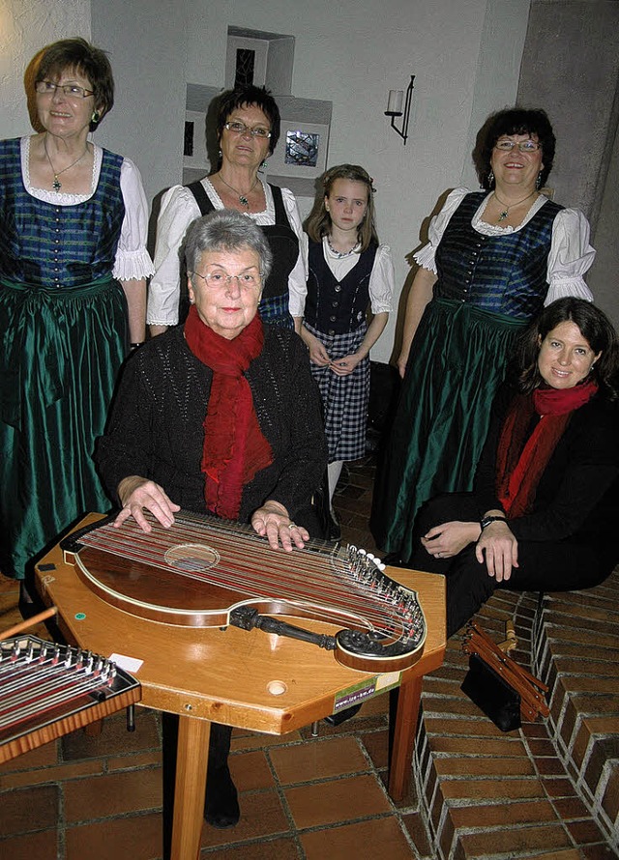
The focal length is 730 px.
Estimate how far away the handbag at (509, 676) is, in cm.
179.2
